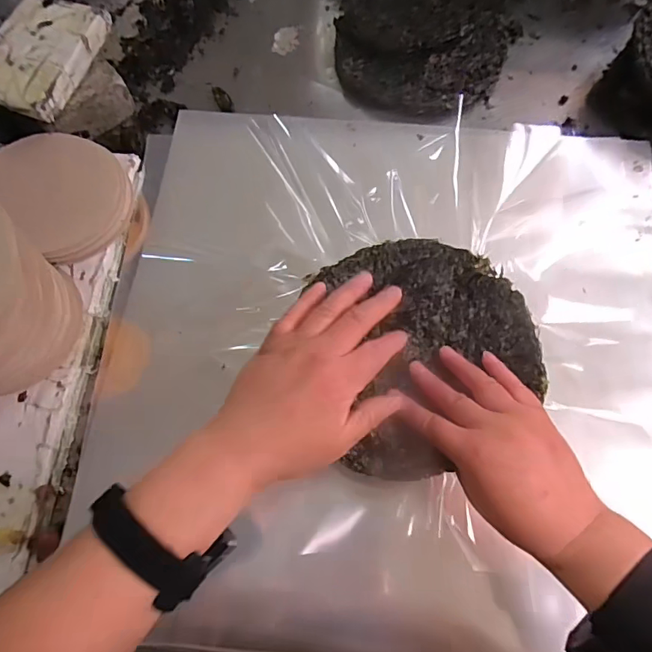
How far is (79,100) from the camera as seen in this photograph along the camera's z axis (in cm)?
50.8

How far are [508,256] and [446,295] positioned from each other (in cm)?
13.7

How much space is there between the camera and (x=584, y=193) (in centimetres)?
51.4

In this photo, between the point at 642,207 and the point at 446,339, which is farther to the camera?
the point at 642,207

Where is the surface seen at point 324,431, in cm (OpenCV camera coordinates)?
(-0.1, 6.4, 28.3)

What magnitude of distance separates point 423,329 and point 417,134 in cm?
20.3

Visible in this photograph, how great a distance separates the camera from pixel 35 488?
15.63 inches

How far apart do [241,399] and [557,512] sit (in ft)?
0.689

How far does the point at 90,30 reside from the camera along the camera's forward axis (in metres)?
0.508

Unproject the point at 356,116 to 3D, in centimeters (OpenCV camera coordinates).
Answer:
(3.4, -23.7, 54.5)

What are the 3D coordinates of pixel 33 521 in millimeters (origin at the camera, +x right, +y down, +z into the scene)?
(-253, 169, 392)

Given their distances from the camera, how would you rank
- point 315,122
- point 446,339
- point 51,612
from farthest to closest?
point 315,122, point 446,339, point 51,612

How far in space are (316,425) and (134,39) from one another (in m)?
0.585

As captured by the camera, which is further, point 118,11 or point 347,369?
point 118,11

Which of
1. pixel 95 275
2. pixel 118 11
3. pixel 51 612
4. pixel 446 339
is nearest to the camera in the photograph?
pixel 51 612

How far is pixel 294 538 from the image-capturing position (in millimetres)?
485

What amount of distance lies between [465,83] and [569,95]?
12.1cm

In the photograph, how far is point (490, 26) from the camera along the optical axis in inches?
22.96

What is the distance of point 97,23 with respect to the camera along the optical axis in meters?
0.515

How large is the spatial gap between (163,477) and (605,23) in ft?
2.352

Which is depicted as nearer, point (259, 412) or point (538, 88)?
point (259, 412)

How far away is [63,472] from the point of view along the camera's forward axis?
422 mm

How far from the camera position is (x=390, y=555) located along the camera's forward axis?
0.453 metres
